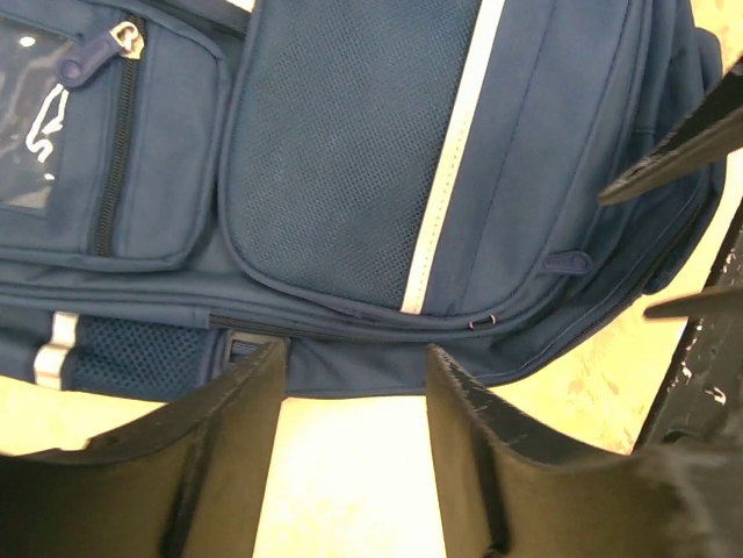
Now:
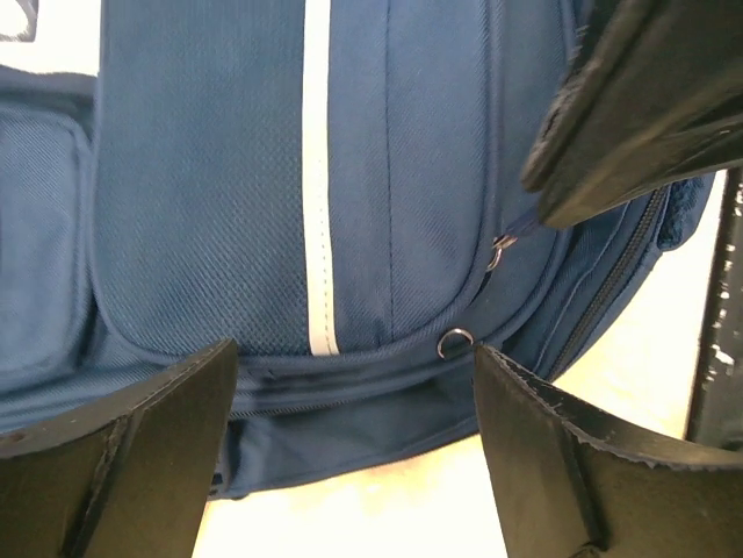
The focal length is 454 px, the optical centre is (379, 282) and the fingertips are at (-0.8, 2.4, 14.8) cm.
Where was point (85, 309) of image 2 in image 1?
[205, 221]
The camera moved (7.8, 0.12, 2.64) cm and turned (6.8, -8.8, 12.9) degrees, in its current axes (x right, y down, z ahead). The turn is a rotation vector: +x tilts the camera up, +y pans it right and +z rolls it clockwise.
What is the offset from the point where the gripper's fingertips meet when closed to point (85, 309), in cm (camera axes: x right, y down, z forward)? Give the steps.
In image 1: (205, 221)
Lens distortion: small
With the camera's turn undone = (205, 221) rotated by (-6.8, 8.8, -12.9) degrees = (278, 307)
Parallax in x = 278 - 85 = 193 px
Pixels from centre = 278 - 379 = -101 px
Depth = (focal length × move right - pixels from centre × move ahead) / parallax = (454 × 7.8 - (-101) × 2.64) / 193 = (3541.2 - (-266.64)) / 193 = 3807.84 / 193 = 19.7 cm
Right of the camera = (x - centre x) × depth / focal length = (85 - 379) × 19.7 / 454 = -12.8 cm
Down from the camera = (y - centre y) × depth / focal length = (309 - 282) × 19.7 / 454 = 1.2 cm
Offset = (right, down, depth) - fingertips = (-12.8, 1.2, 19.7) - (-0.8, 2.4, 14.8) = (-12.0, -1.2, 4.9) cm
If I closed now, would that point be between the fingertips? no
